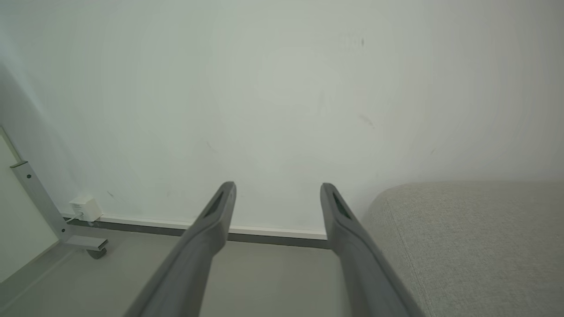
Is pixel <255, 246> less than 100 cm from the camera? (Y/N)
Y
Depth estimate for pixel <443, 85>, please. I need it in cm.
45
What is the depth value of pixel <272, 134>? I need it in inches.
22
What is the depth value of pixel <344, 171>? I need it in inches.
22
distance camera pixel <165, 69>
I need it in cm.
53
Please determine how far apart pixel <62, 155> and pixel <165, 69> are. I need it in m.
0.55
